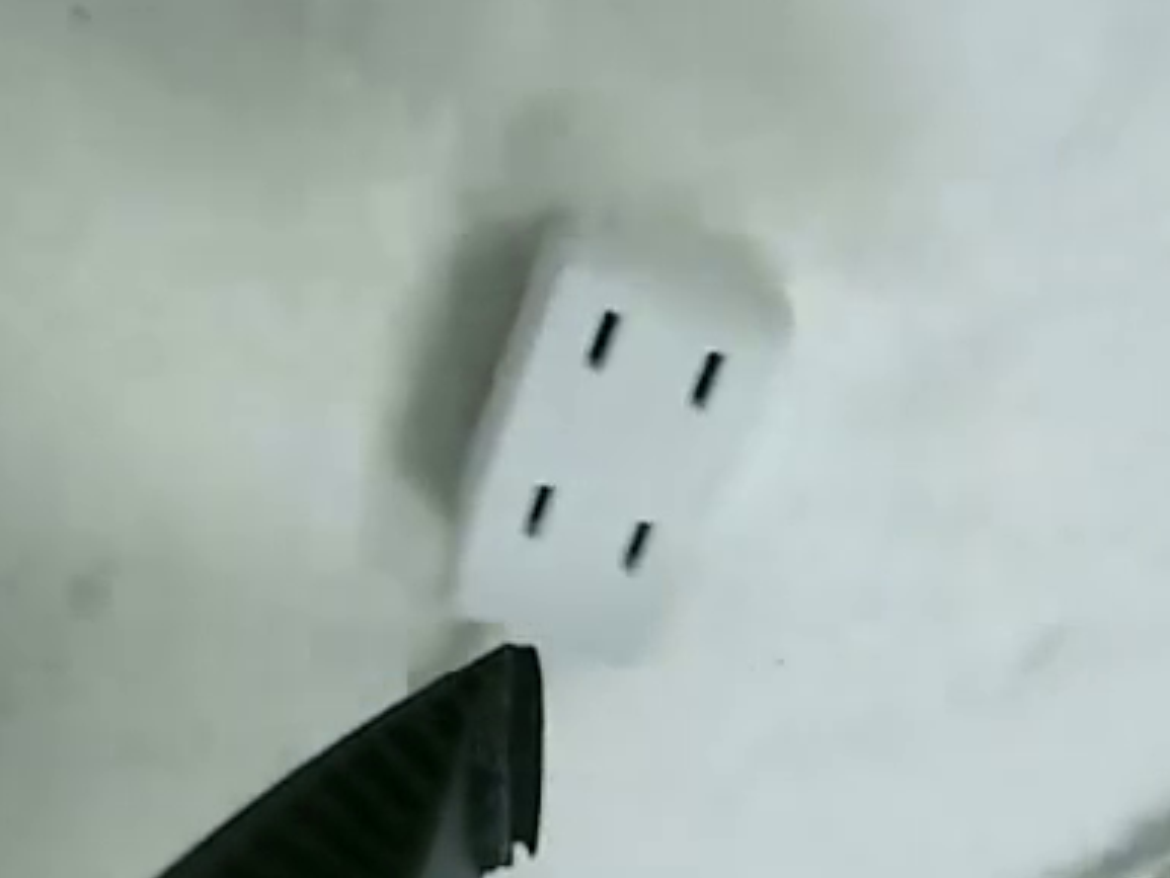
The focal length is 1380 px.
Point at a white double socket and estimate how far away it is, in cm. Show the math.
Pixel: (621, 435)
Endpoints: (487, 392), (724, 478)
Span in the image = √((724 - 487)² + (478 - 392)²) = 252 px
Actual span ≈ 3.3 cm
Distance from the camera = focal length × actual span / span in the image = 1380 × 3.3 / 252 = 18.1 cm
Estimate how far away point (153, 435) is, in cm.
18.6
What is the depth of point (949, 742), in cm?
20.0
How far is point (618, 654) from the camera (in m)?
0.196
